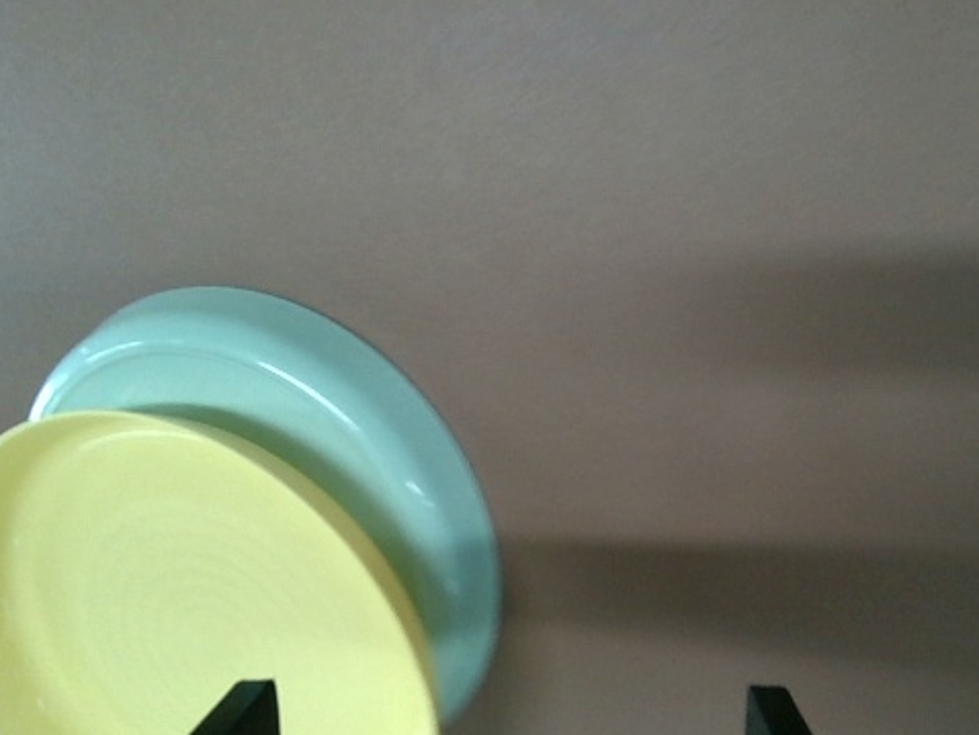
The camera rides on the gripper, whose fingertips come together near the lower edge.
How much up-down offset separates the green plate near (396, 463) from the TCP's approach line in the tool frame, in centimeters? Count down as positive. -3.8
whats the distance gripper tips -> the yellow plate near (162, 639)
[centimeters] 17.4
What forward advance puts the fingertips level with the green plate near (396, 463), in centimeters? 7.1
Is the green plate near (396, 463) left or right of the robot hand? left
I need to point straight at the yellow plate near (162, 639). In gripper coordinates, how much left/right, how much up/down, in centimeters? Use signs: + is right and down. (-13.2, 3.1)
